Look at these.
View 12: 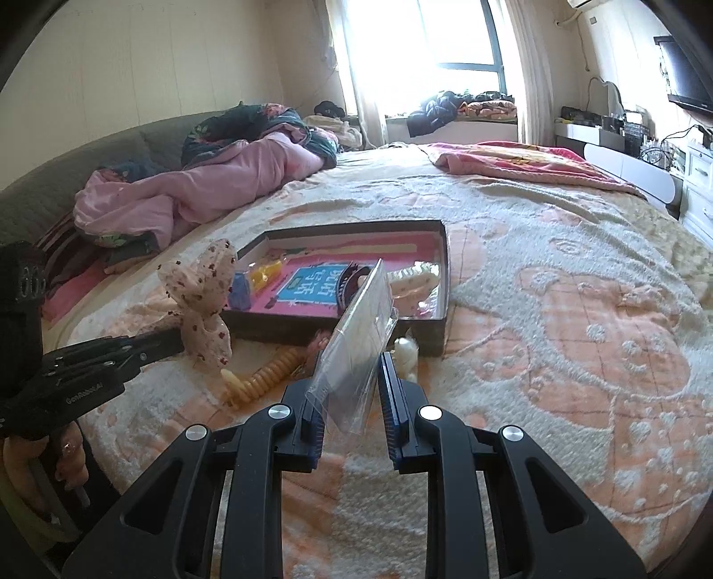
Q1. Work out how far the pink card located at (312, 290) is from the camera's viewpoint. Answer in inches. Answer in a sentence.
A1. Relative to the camera, the pink card located at (312, 290) sits at a depth of 13.0 in.

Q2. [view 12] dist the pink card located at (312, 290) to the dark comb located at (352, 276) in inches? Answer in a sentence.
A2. The real-world distance between the pink card located at (312, 290) and the dark comb located at (352, 276) is approximately 2.5 in.

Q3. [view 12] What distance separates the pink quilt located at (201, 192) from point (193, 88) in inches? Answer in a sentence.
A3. Going straight from the pink quilt located at (201, 192) to point (193, 88) covers 61.4 in.

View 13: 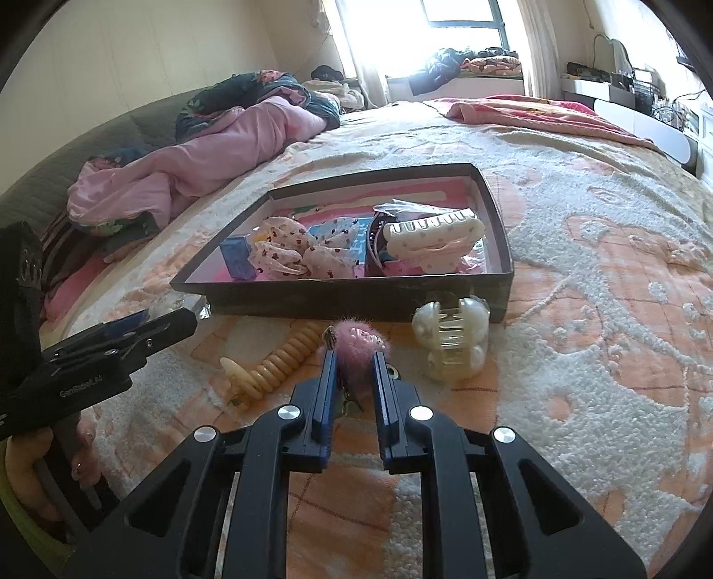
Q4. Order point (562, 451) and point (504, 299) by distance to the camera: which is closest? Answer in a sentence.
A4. Depth-wise, of point (562, 451) and point (504, 299), the nearer is point (562, 451).

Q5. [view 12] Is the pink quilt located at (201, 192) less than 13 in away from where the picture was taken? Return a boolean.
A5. false

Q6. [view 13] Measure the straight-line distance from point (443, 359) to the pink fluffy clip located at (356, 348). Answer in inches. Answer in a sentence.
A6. The Euclidean distance from point (443, 359) to the pink fluffy clip located at (356, 348) measures 1.9 in.

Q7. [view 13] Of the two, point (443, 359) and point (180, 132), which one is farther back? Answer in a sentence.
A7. In terms of distance to the camera, between point (443, 359) and point (180, 132) the larger belongs to point (180, 132).

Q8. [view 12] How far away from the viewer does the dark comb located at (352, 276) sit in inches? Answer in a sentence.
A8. The dark comb located at (352, 276) appears at a camera distance of 11.5 in.

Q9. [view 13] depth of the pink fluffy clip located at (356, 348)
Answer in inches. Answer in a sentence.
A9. The pink fluffy clip located at (356, 348) sits 4.5 in from the camera.

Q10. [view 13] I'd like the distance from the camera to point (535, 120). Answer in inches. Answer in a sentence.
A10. Relative to the camera, point (535, 120) sits at a depth of 20.8 in.

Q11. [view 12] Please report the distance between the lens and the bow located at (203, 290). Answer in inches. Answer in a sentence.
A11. The camera is separated from the bow located at (203, 290) by 6.5 in.

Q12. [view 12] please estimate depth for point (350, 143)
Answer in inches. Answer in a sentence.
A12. Point (350, 143) sits 83.4 in from the camera.

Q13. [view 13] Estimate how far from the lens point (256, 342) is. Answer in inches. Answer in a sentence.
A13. The photo places point (256, 342) at a depth of 7.8 in.

